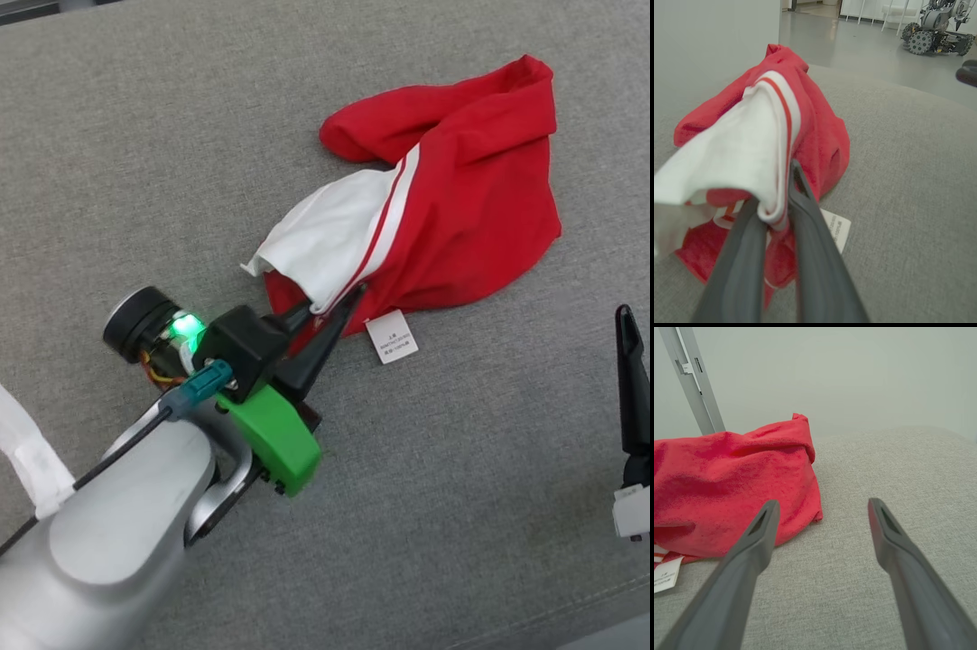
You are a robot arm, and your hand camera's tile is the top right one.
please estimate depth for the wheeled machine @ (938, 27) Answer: 2.656 meters
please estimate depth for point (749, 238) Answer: 0.064 meters
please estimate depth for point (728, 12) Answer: 0.669 meters
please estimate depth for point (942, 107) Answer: 0.411 meters
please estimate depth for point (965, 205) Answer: 0.233 meters
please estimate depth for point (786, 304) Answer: 0.124 meters
